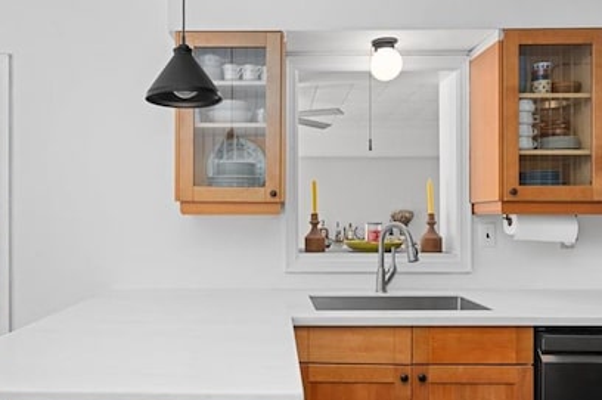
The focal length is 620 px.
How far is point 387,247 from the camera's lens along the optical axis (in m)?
2.98

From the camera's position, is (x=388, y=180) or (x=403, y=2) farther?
(x=388, y=180)

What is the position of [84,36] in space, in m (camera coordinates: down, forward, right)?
(-0.78, 2.92, -1.03)

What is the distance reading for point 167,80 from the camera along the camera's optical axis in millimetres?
1772

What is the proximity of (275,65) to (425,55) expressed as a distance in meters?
0.79

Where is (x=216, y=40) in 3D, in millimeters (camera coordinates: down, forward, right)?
(-662, 2582, -355)

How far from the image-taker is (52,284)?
2871 millimetres

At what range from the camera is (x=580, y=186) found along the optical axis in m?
2.57

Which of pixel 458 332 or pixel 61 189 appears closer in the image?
pixel 458 332

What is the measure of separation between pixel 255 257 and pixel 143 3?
51.8 inches

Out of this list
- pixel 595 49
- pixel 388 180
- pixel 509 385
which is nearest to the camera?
pixel 509 385

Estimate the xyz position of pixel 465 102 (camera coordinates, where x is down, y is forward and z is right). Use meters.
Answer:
(-0.45, 2.95, 0.77)

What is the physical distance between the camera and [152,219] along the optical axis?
2.89m

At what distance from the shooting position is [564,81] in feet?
8.63

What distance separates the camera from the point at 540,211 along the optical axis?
8.51 ft

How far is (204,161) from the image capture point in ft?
8.57

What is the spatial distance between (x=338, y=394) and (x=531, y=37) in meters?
1.63

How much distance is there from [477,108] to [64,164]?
194 centimetres

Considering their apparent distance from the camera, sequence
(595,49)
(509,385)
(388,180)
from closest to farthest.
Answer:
1. (509,385)
2. (595,49)
3. (388,180)

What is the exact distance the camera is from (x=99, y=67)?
9.56 ft

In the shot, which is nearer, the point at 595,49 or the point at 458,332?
the point at 458,332

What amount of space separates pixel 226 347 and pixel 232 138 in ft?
4.14

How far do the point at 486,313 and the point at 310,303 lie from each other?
68 cm
